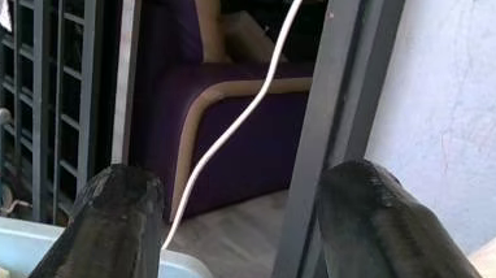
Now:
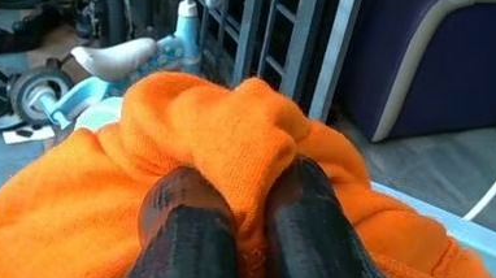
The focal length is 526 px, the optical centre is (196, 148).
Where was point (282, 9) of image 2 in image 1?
[66, 119]
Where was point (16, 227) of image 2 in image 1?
out of view
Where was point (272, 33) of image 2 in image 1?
[61, 140]
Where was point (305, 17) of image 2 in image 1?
[85, 124]
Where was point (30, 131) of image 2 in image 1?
out of view
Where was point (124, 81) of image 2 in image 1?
out of view
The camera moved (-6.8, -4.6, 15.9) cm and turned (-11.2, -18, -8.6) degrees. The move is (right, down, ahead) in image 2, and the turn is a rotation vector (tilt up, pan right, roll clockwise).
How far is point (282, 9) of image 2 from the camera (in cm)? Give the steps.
Same point in image 1: (66, 119)
Lens distortion: small
Without the rotation = (66, 119) rotated by (11.2, 18, 8.6) degrees = (246, 8)
Parallax in x = 246 − 282 = -36 px
Pixels from centre = 246 − 196 = 50 px
Depth = (focal length × move right − pixels from centre × move ahead) ÷ parallax = (526 × (-6.8) − 50 × 15.9) ÷ (-36) = (-3576.8 − 795) ÷ (-36) = -4371.8 ÷ (-36) = 121.4 cm
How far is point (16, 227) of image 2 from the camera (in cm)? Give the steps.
Same point in image 1: out of view, so can't triangulate
Depth ≈ 12.3 cm
